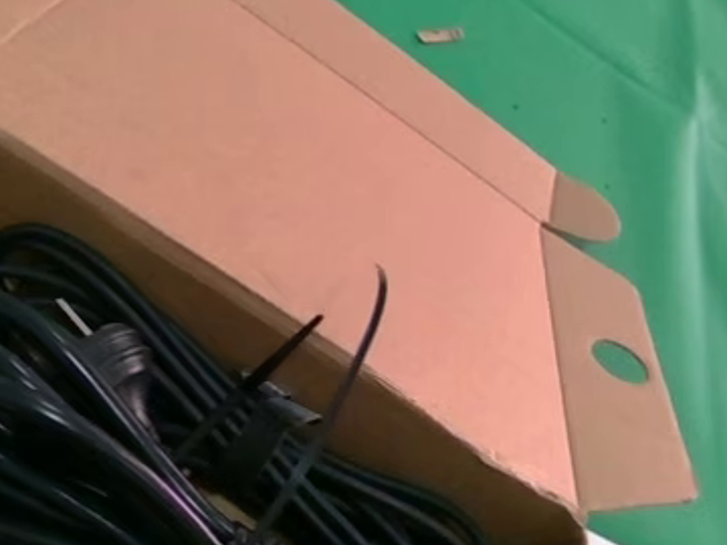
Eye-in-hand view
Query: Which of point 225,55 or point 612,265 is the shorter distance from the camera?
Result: Point 225,55.
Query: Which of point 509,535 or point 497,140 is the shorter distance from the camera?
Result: Point 509,535.
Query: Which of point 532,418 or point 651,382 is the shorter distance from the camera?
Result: Point 532,418.
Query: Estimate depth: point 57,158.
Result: About 21.0 cm.
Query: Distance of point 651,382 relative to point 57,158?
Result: About 24.3 cm.
